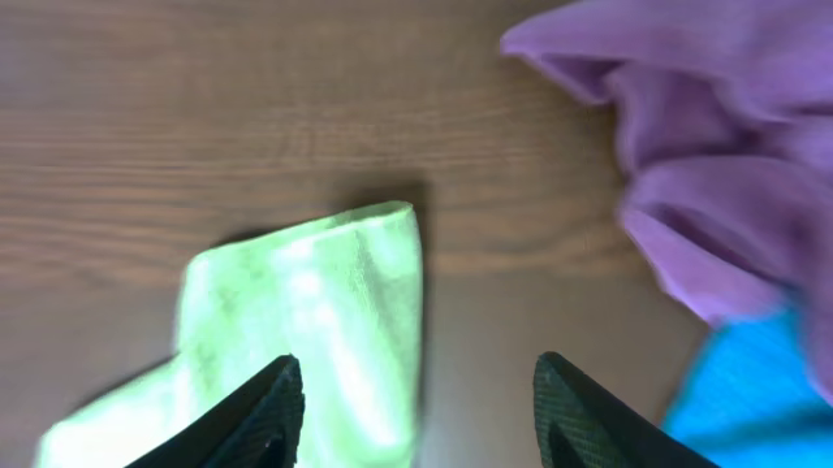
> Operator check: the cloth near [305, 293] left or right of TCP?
Left
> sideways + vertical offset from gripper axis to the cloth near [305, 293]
Left: 7.8 centimeters; down: 9.3 centimeters
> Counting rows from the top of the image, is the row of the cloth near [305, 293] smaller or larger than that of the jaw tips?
Smaller
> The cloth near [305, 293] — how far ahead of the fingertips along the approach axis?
18.3 centimeters
